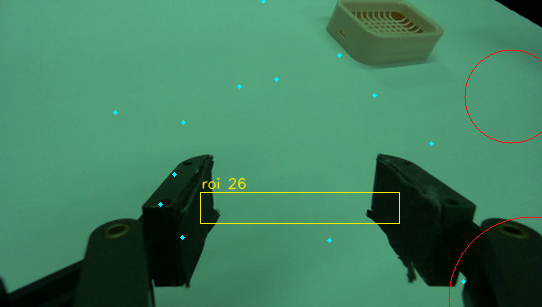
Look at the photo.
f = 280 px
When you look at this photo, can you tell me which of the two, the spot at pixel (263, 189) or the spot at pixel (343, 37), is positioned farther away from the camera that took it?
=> Probably the spot at pixel (343, 37).
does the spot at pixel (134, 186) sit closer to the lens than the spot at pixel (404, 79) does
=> yes
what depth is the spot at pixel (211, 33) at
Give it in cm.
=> It's roughly 31.5 centimetres from the lens.
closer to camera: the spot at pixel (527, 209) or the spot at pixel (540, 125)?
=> Going with the spot at pixel (527, 209).
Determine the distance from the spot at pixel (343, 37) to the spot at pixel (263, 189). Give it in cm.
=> My estimate is 24.2 centimetres.
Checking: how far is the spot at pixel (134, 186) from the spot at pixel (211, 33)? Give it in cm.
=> Around 20.7 centimetres.
